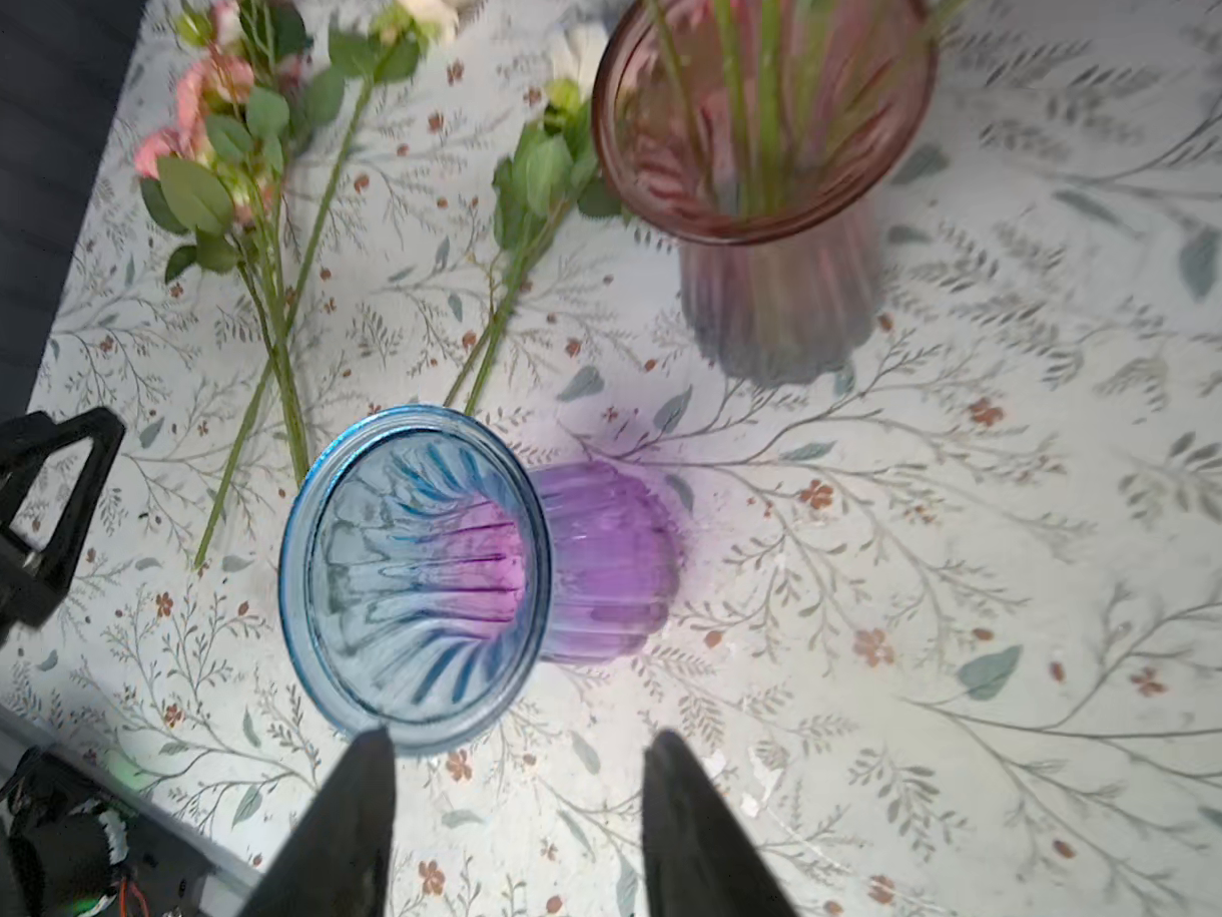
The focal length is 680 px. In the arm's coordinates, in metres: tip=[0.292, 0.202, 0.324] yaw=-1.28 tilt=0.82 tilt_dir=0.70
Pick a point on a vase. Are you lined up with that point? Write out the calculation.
Vase: at (410, 597)
Going straight down, the gripper lands at: (732, 631)
Gap right in the picture ≈ -0.089 m
Gap up in the picture ≈ 0.019 m
Picture right, in the arm's axes = (cos(yaw), sin(yaw)) = (cos(-1.28), sin(-1.28)) = (0.287, -0.958)
Picture up, in the arm's axes = (-sin(yaw), cos(yaw)) = (0.958, 0.287)
Move = gap right · picture right + gap up · picture up = -0.089 · (0.287, -0.958) + 0.019 · (0.958, 0.287) = (-0.007, 0.091) m
Goal = tip + move = (0.292, 0.202) + (-0.007, 0.091) = (0.285, 0.293) m
Length of the move = √((-0.007)² + 0.091²) = 0.091 m
Lined up (within 0.02 m)? 0.091 ≥ 0.02, so no
